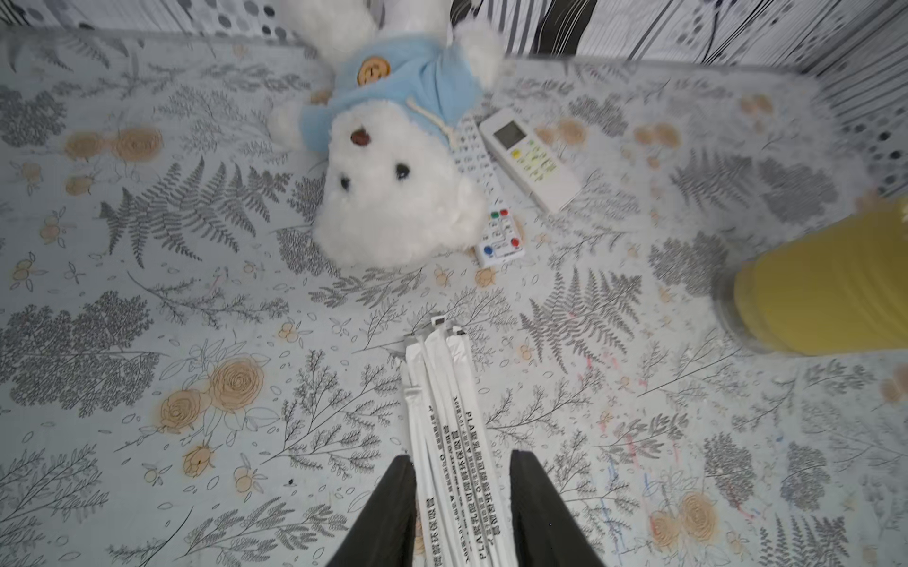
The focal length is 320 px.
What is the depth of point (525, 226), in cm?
35.5
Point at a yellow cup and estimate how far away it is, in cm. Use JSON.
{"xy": [818, 298], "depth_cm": 27.4}
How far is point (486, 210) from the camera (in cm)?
28.6
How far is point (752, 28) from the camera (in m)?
0.494
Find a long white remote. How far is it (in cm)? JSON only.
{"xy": [528, 160], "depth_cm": 36.1}
